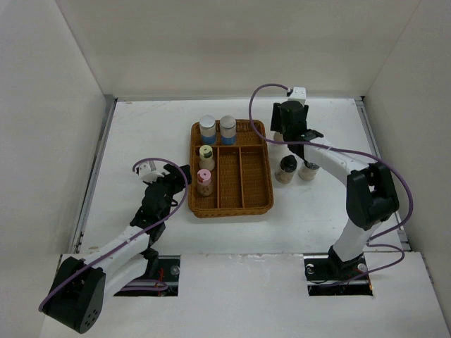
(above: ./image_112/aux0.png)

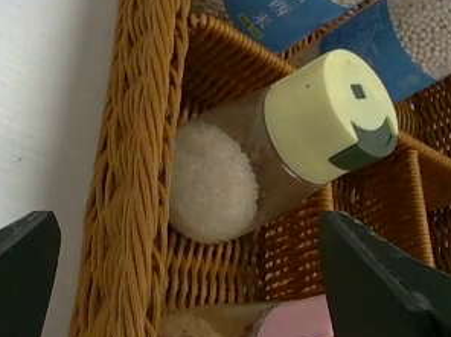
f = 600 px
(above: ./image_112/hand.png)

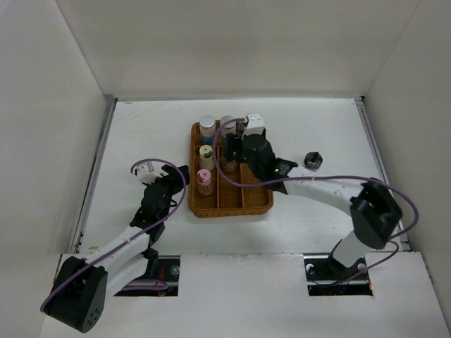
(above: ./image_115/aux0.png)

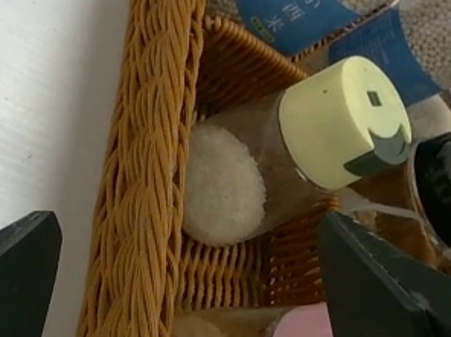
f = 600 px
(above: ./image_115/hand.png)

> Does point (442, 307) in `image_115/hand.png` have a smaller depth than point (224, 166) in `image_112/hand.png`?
Yes.
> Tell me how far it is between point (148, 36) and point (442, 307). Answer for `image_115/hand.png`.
Approximately 24.0 centimetres.
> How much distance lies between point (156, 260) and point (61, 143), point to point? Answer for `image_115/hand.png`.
Approximately 9.4 centimetres.
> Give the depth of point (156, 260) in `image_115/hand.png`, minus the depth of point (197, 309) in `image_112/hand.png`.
-3.5 centimetres.
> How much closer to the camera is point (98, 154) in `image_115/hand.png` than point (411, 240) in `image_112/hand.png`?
6.5 centimetres.
